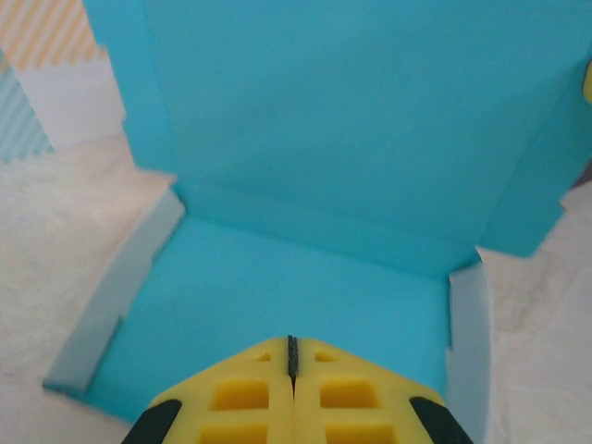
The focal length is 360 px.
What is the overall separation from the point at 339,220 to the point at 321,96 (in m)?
0.080

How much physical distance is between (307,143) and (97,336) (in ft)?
0.521

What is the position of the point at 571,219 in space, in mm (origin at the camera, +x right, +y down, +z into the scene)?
(240, -3, 307)

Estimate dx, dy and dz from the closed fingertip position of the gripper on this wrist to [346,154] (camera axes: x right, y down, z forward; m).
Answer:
(0.027, -0.070, 0.092)

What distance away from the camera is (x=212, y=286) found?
0.234 meters

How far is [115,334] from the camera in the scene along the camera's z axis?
21.3 centimetres

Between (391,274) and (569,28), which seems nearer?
(569,28)

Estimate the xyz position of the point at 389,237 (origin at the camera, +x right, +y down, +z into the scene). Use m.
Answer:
(0.060, 0.009, 0.219)

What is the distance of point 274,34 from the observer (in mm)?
155

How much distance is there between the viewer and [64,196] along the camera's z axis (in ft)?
0.994

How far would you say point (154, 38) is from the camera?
17.2 centimetres

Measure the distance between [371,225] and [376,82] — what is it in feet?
0.285

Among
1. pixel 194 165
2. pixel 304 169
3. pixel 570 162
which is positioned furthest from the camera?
pixel 194 165

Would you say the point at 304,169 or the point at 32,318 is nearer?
the point at 304,169

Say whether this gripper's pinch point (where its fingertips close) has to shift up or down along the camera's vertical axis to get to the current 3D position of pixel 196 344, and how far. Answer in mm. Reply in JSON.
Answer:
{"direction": "down", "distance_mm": 35}

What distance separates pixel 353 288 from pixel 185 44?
0.554 ft

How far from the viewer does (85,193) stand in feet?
1.006

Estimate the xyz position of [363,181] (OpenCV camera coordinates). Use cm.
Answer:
(3.8, -2.2, 19.3)

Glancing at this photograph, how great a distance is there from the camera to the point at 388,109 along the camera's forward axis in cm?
16.2

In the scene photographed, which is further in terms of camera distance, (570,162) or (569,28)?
(570,162)

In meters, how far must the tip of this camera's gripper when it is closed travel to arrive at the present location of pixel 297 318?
0.132

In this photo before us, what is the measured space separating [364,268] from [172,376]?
135 mm

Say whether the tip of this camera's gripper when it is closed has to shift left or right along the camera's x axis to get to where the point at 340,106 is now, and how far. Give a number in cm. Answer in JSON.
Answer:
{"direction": "right", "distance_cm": 2.2}

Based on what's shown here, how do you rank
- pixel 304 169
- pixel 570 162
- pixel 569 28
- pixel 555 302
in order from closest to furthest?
pixel 569 28, pixel 570 162, pixel 304 169, pixel 555 302

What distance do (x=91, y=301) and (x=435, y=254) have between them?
20.4cm

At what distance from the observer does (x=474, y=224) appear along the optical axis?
0.625 ft

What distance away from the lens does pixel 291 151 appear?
0.635ft
